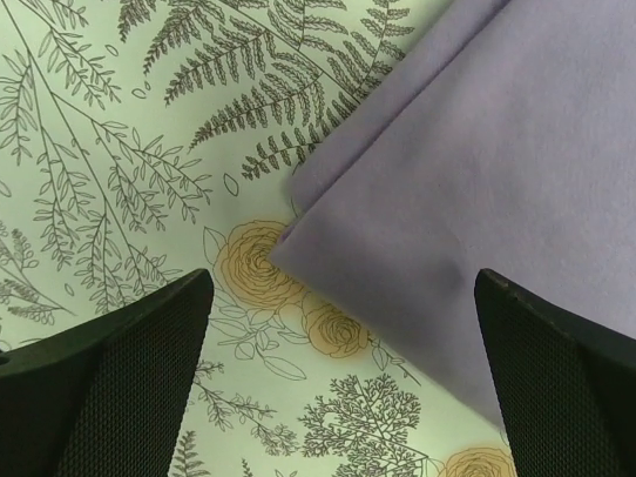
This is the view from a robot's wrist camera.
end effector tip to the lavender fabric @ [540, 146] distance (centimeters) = 7.7
